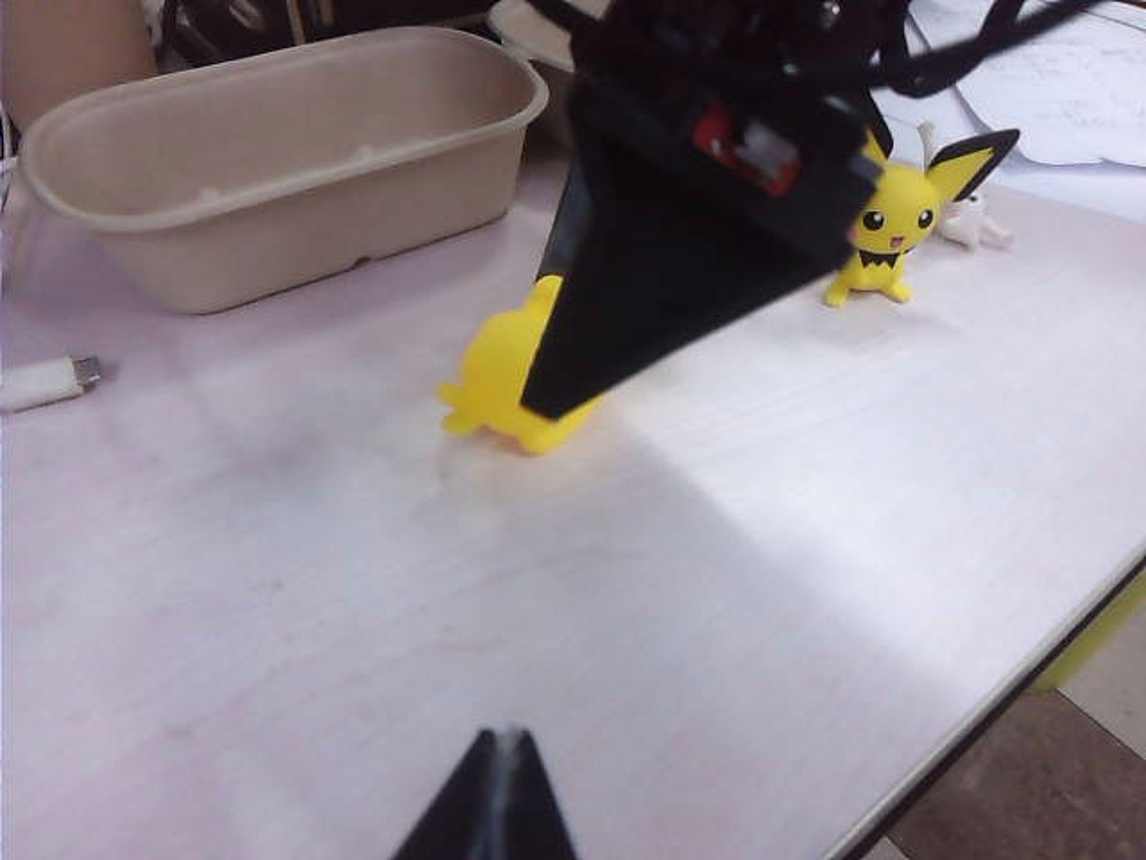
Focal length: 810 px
Prompt: The paper box at (271, 162), length end to end?
(A) 154 mm
(B) 32 mm
(C) 70 mm
Response: (A)

Prompt: farther from camera: the paper box at (271, 162) or the duck at (495, 375)?
(A) the paper box
(B) the duck
Response: (A)

